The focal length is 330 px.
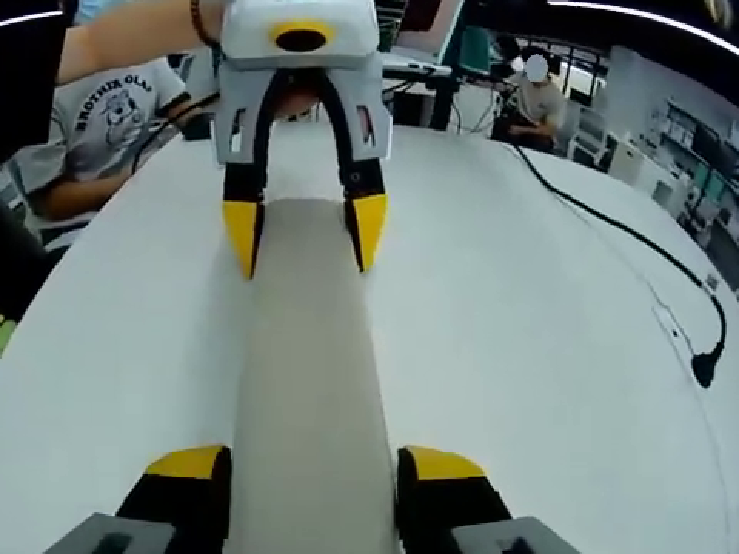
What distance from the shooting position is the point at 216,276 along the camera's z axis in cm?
19.8

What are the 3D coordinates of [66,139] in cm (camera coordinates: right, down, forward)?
(-60.8, -31.8, 41.0)

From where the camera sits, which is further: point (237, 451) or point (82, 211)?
point (82, 211)

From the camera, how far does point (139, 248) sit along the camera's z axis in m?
0.212

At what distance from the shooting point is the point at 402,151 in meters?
0.425

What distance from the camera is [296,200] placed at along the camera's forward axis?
0.210 metres

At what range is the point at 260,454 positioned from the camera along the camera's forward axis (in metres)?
0.088

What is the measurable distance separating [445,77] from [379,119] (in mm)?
391

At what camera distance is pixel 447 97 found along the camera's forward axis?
63.6cm

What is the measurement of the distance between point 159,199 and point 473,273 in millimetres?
301

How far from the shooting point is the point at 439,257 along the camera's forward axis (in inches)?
9.52

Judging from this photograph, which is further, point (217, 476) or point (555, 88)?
point (555, 88)

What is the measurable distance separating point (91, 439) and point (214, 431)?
69 millimetres

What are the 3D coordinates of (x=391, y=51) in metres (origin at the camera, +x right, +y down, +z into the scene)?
(0.080, -0.562, 0.669)

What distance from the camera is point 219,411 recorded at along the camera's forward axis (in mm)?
129

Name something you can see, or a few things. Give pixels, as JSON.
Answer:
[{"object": "laptop", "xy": [436, 5]}]

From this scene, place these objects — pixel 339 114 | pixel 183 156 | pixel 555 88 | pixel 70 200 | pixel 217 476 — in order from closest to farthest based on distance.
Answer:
pixel 217 476
pixel 339 114
pixel 183 156
pixel 70 200
pixel 555 88

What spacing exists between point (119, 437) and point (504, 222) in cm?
34.9
